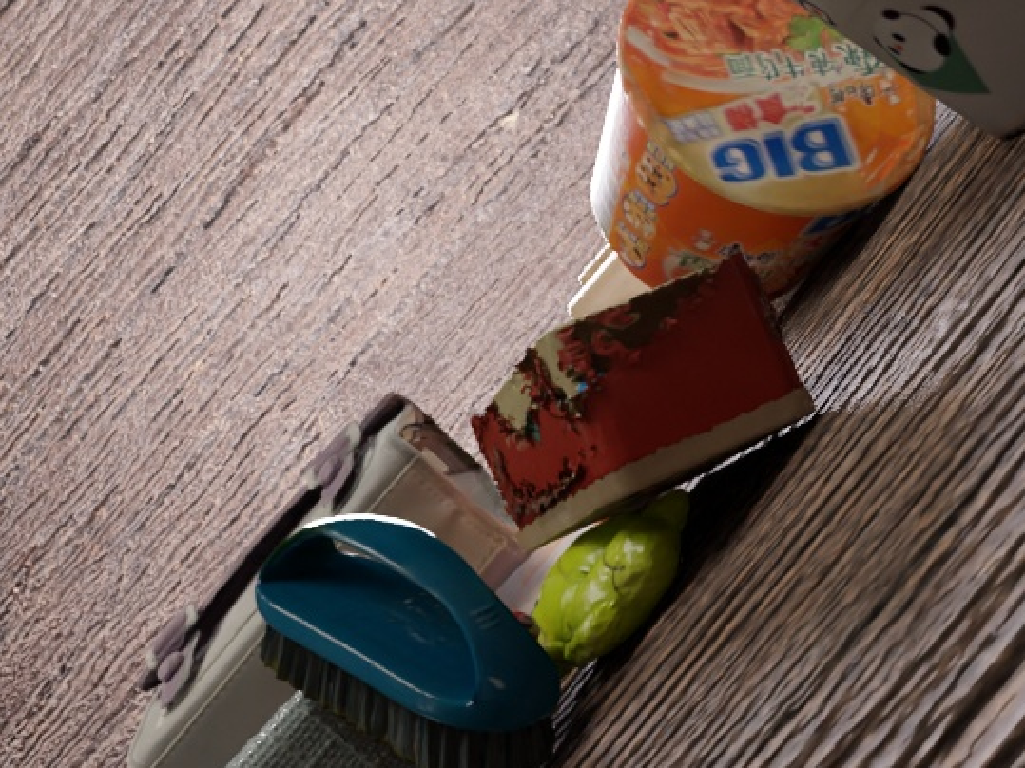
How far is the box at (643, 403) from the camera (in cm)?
65.3
